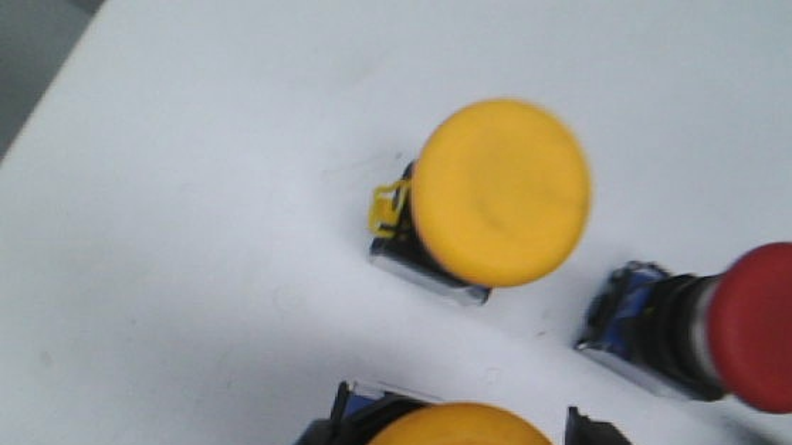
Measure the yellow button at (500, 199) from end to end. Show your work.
True size ≈ 3.8 cm
Endpoints: (500, 99), (500, 285)
Size in pixels = 285 − 99 = 186 px
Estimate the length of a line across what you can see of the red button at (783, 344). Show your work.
True size ≈ 3.8 cm
Endpoints: (783, 243), (783, 411)
Size in pixels = 411 − 243 = 168 px
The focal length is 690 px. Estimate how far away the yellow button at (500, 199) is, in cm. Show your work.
Distance = focal length × true size ÷ size in pixels = 690 × 3.8 ÷ 186 = 14.1 cm
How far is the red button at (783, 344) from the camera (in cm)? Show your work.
Distance = focal length × true size ÷ size in pixels = 690 × 3.8 ÷ 168 = 15.6 cm
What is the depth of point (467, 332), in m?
0.217
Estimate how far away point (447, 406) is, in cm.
11.4
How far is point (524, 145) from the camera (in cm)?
14.4
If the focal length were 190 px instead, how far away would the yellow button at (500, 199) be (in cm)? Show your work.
Distance = focal length × true size ÷ size in pixels = 190 × 3.8 ÷ 186 = 3.9 cm
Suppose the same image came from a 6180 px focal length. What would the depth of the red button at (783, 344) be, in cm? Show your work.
Distance = focal length × true size ÷ size in pixels = 6180 × 3.8 ÷ 168 = 139.8 cm
